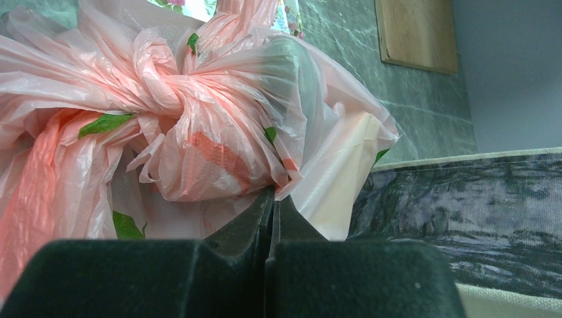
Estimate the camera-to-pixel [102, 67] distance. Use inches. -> 3
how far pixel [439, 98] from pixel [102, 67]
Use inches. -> 23
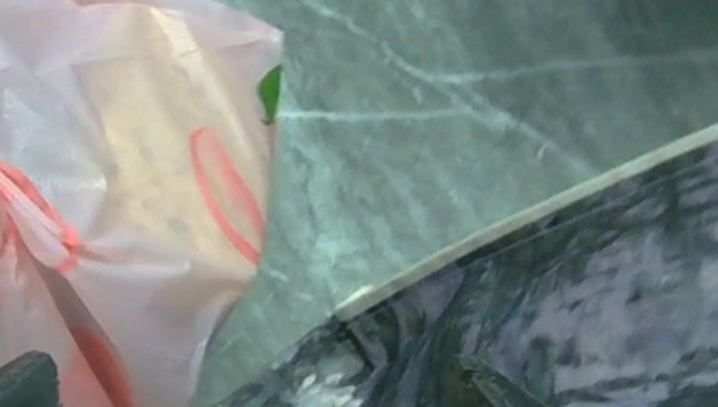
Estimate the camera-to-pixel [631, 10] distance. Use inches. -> 22
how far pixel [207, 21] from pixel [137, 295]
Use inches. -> 5
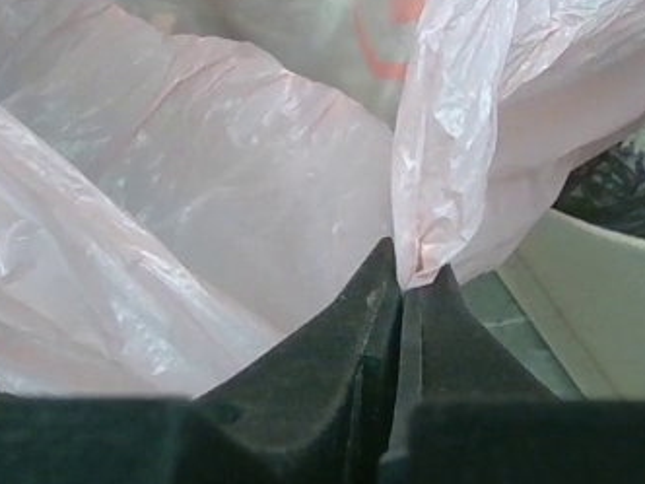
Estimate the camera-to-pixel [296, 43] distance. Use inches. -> 14
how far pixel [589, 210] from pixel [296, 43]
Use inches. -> 6
